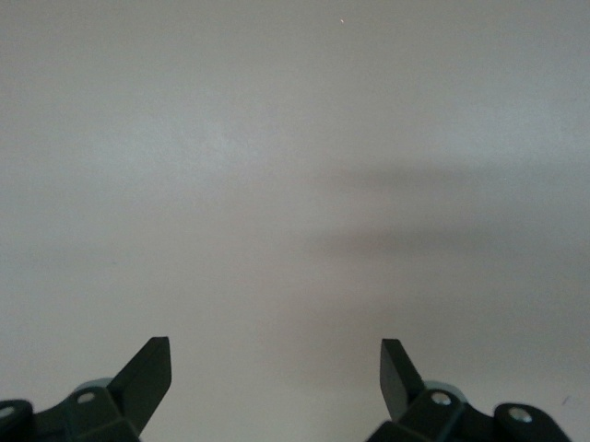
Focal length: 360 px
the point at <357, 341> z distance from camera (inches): 22
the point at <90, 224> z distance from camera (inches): 21
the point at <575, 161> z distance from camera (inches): 19
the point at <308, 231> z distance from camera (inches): 21
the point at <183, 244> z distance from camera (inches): 21
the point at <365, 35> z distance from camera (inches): 19
